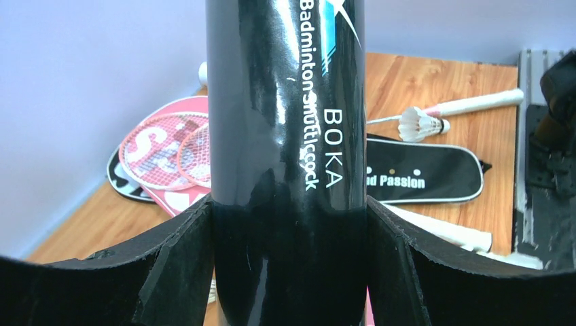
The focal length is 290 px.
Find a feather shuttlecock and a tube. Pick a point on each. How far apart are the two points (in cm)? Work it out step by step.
Feather shuttlecock: pixel (420, 125), depth: about 50.6 cm
Tube: pixel (286, 51), depth: about 9.6 cm
Gap in the image plane: about 22.5 cm
Depth gap = 50.6 - 9.6 = 41.0 cm
Total distance = sqrt(gap in the image plane^2 + depth gap^2) = sqrt(22.5^2 + 41.0^2) = 46.8 cm
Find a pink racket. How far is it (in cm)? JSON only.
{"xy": [151, 145], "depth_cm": 58.9}
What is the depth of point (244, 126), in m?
0.10
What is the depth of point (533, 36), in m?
0.65
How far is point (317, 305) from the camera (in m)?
0.10
